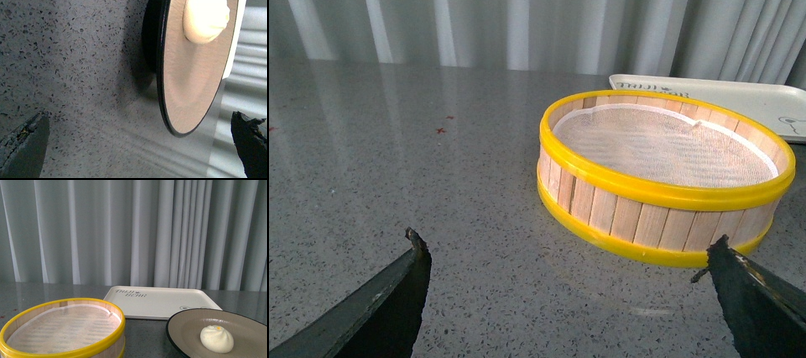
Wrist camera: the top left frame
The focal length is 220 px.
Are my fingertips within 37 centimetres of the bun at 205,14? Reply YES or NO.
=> YES
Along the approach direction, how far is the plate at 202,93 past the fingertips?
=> approx. 0.16 metres
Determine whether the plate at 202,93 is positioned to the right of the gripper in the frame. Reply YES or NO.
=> YES
